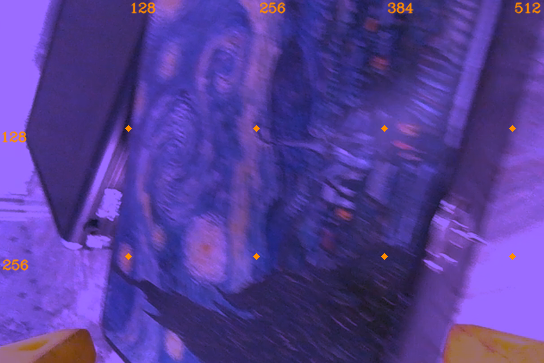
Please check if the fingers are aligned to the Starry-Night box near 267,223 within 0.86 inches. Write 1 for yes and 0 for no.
1
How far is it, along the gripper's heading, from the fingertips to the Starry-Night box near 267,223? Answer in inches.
2.0 inches
